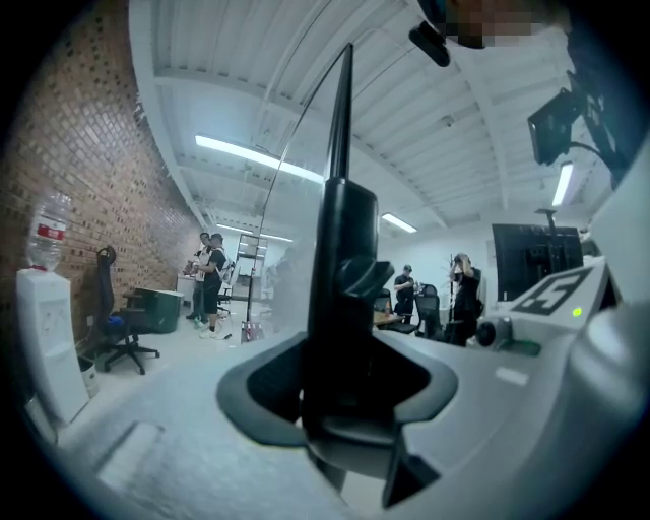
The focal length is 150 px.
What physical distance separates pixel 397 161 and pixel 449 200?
52.49 inches

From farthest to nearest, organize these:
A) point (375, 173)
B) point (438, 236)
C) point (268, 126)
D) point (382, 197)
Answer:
1. point (438, 236)
2. point (382, 197)
3. point (375, 173)
4. point (268, 126)

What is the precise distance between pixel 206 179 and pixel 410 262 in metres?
4.525

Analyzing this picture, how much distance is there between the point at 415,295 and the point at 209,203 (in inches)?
165.74

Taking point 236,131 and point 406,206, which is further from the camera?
point 406,206

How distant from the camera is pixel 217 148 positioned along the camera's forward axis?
1.137m

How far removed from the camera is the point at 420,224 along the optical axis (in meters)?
3.182

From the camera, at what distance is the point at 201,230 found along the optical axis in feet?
11.494

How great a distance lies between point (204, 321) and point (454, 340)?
335.2 cm

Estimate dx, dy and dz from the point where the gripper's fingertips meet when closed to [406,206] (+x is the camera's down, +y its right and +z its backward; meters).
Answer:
(-1.032, 1.464, -2.468)

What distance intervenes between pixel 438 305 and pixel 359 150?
1.788 m

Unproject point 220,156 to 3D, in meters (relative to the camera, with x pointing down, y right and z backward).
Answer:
(-1.470, -1.528, -1.687)

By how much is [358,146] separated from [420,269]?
2831mm

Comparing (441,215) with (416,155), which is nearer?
(416,155)

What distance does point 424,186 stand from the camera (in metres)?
1.967

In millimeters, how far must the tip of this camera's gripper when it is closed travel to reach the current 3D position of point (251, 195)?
3251

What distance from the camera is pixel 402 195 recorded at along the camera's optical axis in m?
2.287

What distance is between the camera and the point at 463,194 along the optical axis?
1872mm

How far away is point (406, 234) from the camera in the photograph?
3535 mm

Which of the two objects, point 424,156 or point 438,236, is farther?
point 438,236

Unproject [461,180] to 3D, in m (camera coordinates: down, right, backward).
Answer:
(-1.126, 1.907, -1.616)

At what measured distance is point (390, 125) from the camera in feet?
3.832

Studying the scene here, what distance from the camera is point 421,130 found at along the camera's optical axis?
1124 millimetres

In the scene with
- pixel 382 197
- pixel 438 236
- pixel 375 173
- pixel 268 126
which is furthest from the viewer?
pixel 438 236

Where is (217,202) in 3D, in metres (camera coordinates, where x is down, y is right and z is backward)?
(-1.277, -2.467, -2.898)

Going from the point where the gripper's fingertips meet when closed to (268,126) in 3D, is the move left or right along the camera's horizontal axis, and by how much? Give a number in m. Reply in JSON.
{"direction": "left", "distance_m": 0.640}
